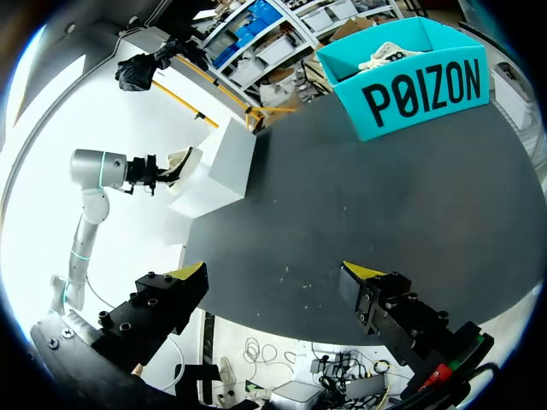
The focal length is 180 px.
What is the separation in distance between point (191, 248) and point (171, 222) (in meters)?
0.99

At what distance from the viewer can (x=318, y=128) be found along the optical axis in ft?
1.57

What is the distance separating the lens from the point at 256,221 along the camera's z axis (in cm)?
48.4

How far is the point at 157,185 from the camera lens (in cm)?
144.3

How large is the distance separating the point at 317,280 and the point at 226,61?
2.42 metres

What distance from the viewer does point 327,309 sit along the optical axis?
26.1 centimetres

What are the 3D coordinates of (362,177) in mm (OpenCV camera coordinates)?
(178, -50, 326)

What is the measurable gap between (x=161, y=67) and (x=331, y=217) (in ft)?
7.07

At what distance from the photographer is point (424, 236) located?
20.4 cm

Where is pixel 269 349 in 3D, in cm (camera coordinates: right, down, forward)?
(-2.7, 107.7, 99.4)

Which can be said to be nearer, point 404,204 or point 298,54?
point 404,204

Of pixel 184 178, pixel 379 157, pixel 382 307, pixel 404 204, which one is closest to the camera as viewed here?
pixel 382 307

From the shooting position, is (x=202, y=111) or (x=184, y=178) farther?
(x=202, y=111)

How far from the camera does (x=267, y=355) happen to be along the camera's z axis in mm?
977

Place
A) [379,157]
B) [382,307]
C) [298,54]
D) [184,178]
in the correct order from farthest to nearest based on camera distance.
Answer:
[298,54], [184,178], [379,157], [382,307]

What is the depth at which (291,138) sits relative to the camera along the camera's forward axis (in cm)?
54.4

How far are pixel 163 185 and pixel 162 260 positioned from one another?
701mm

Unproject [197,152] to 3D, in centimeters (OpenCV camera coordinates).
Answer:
(-23.5, -15.5, 51.4)

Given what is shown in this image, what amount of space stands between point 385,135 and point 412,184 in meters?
0.14

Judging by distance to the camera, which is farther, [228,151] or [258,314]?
[228,151]

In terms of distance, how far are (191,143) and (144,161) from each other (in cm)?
154.5

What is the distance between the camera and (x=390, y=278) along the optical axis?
6.8 cm

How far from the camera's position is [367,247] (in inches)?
10.48
